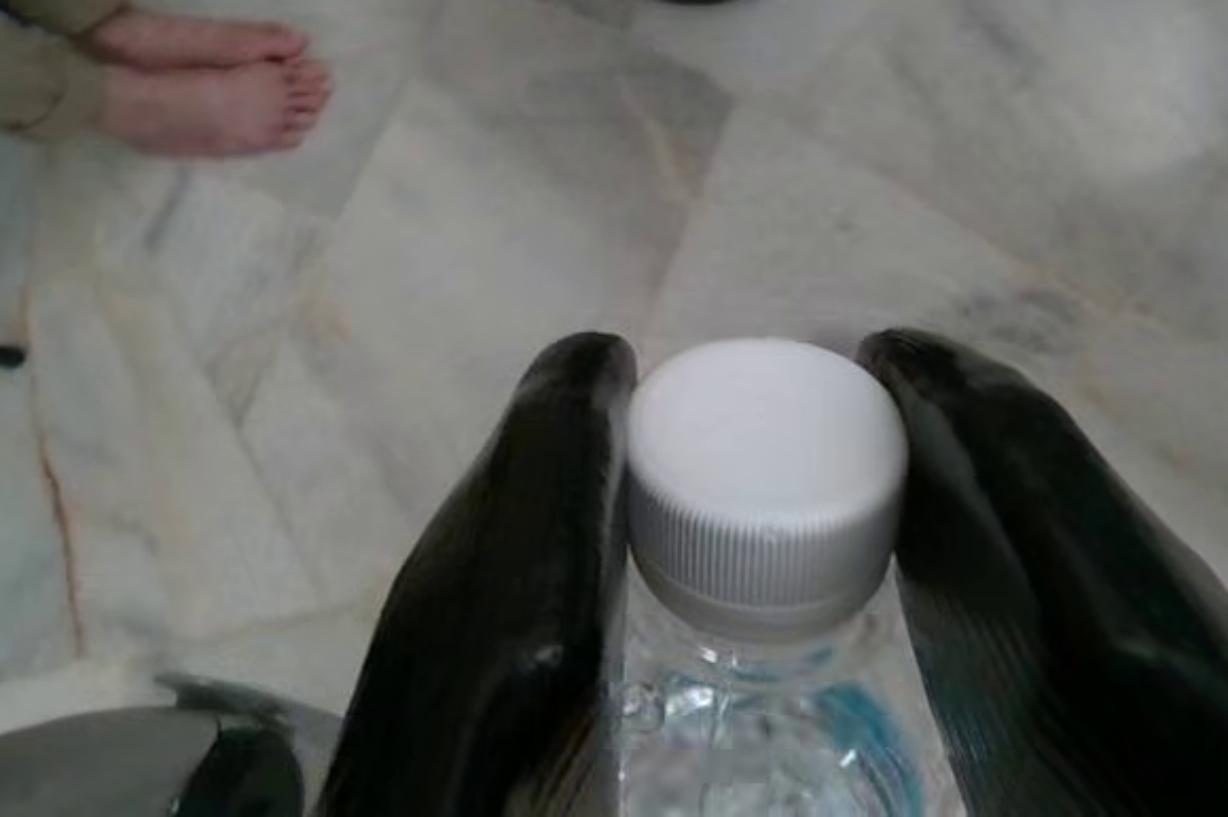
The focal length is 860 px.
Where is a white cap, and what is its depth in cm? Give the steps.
Location: (767, 479)
Opposite edges: (768, 339), (768, 642)
Size in the image = 642 - 339 = 303 px
True size ≈ 3.0 cm
Depth = focal length · true size / size in the image = 860 · 3.0 / 303 = 8.5 cm
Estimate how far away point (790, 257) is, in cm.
73.1
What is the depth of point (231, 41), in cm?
85.6
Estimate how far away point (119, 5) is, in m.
0.815
